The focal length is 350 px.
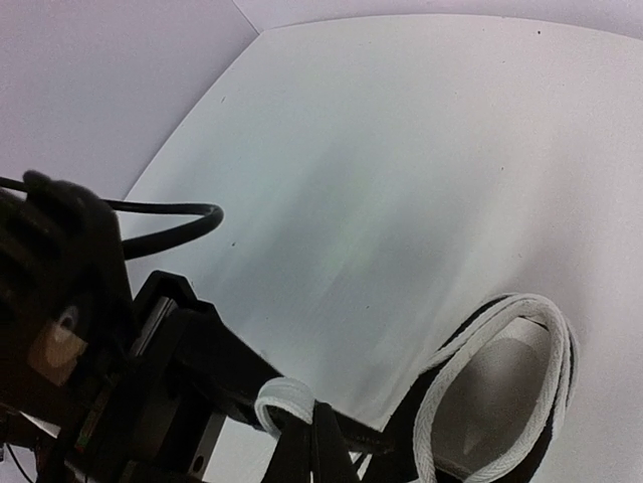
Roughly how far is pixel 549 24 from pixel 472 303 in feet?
1.030

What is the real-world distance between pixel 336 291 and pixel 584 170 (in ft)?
0.672

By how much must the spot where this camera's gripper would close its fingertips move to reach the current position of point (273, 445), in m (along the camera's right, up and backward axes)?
(-0.028, -0.093, -0.124)

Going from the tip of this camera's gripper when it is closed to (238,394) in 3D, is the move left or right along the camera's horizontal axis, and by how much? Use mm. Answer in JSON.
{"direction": "left", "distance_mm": 23}

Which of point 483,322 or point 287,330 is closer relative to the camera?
point 483,322

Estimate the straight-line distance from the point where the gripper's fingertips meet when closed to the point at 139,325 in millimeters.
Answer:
66

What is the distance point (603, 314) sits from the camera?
14.9 centimetres

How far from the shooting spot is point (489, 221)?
214 mm

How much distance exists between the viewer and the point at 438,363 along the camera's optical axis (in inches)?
5.26

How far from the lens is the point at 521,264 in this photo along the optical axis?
190 mm

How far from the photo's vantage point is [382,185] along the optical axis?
0.275m

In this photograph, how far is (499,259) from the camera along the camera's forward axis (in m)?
0.200

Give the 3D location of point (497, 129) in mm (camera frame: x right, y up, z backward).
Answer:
(148, 91, -242)

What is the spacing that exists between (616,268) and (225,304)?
30.6 centimetres

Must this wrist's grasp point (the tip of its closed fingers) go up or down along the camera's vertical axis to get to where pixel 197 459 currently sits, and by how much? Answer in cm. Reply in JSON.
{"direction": "down", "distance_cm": 3.8}

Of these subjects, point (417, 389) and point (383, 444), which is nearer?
point (383, 444)

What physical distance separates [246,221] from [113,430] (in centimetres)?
27.0

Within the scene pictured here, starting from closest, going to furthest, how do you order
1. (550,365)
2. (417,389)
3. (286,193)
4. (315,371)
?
(550,365), (417,389), (315,371), (286,193)

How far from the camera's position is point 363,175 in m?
0.291

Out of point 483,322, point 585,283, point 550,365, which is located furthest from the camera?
point 585,283

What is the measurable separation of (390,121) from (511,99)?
0.377 feet

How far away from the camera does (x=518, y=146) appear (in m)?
0.225

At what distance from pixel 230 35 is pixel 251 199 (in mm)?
437

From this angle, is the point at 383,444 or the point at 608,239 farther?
the point at 608,239

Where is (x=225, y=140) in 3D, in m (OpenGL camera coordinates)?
(-0.121, 0.138, -0.446)

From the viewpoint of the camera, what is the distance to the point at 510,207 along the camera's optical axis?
0.689 feet

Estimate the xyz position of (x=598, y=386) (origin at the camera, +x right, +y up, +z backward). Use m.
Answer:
(0.156, -0.080, -0.134)
